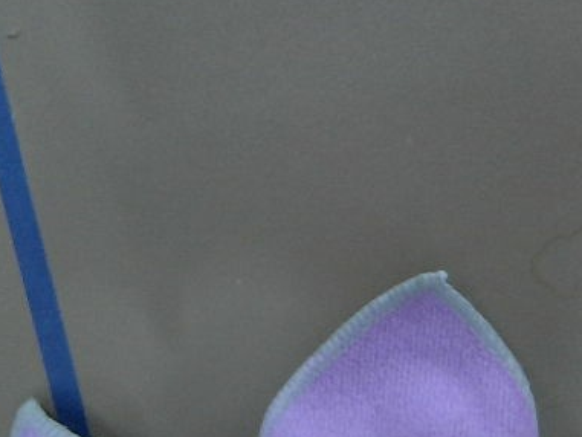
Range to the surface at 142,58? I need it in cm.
22
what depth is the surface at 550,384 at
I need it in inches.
8
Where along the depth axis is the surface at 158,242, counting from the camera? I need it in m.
0.23
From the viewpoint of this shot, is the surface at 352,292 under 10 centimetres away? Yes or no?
No
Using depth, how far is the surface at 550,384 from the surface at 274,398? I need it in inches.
3
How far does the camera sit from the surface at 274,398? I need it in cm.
23
